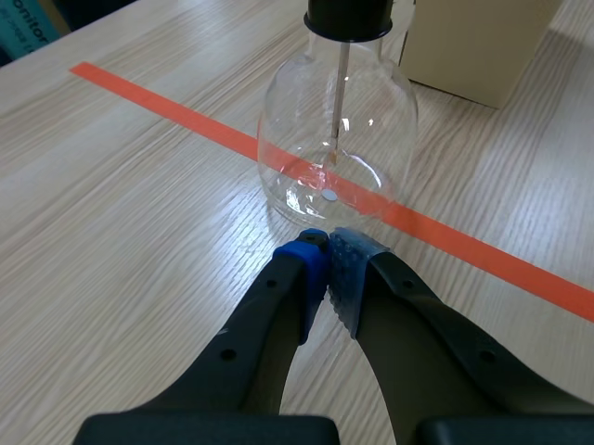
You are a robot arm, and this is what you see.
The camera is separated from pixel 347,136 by 0.186 m.
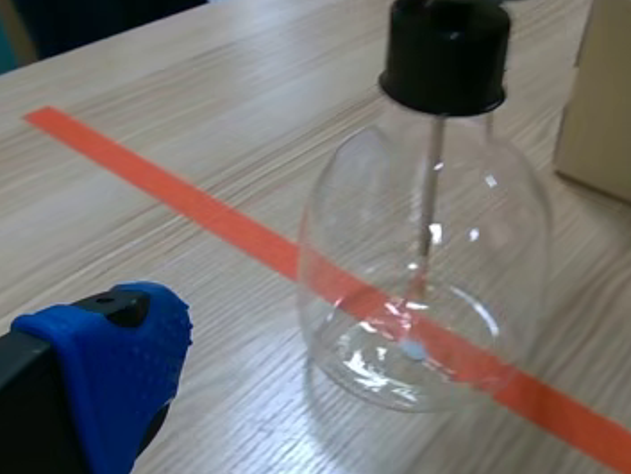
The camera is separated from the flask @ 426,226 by 0.225 m.
